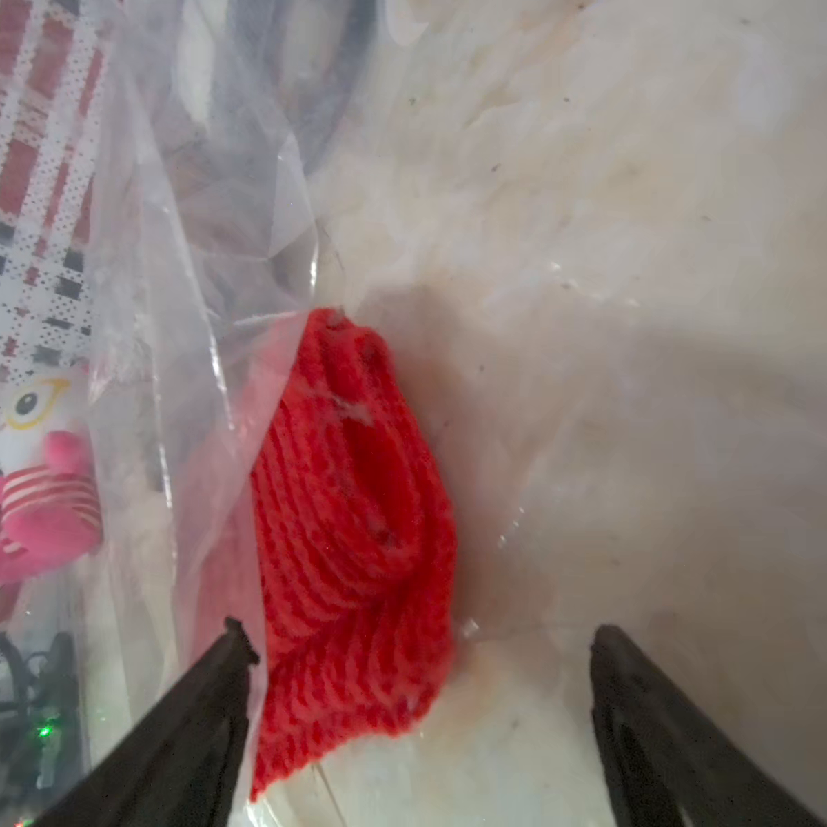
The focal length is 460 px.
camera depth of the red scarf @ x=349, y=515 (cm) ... 13
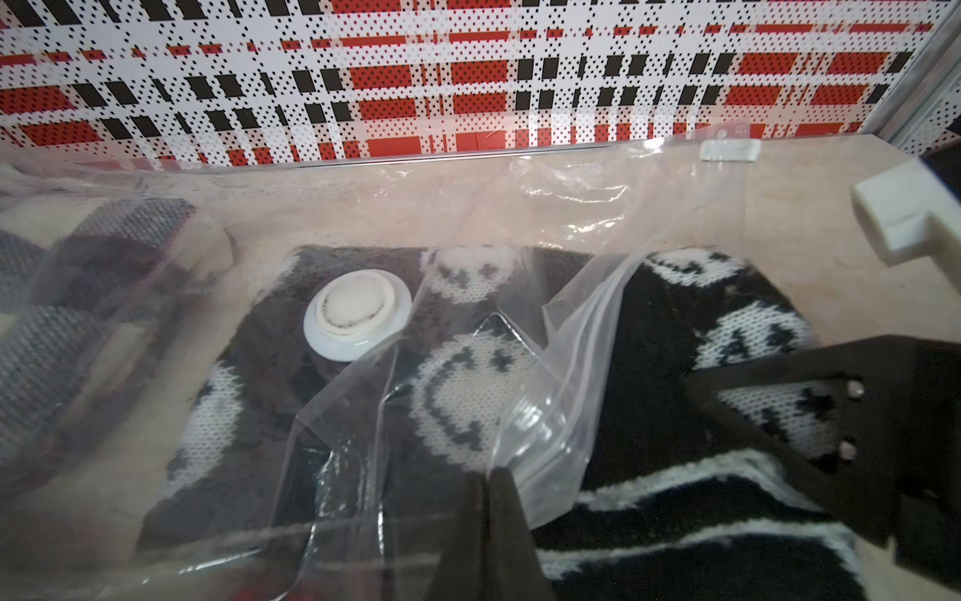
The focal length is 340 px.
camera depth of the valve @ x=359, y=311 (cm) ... 24
